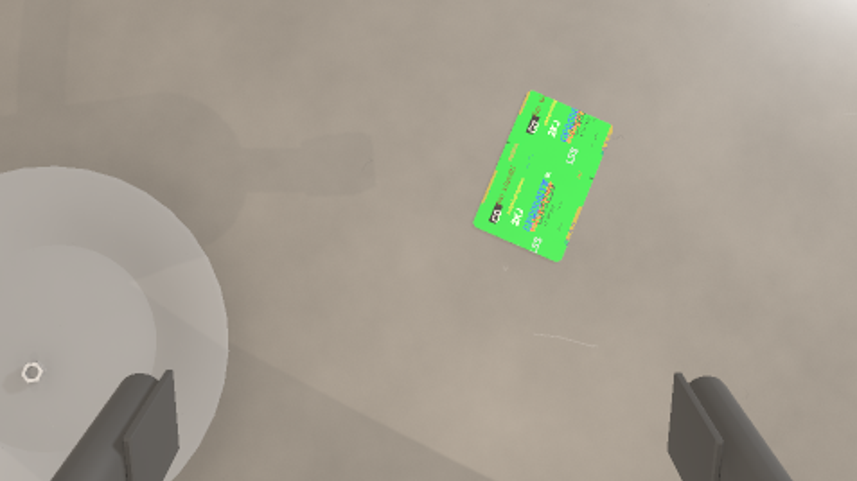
Would you say the nut is left or right of the gripper?
[a] left
[b] right
-> a
need to line the fingers up with the plate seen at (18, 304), which way, left or right?
[a] left
[b] right
-> a
need to line the fingers up with the card, which way, left or right?
[a] left
[b] right
-> b
is the gripper right of point (545, 171)
[a] Yes
[b] No
-> b
distance gripper fingertips→point (428, 316)?
[a] 57.9 centimeters
[b] 29.9 centimeters
-> b
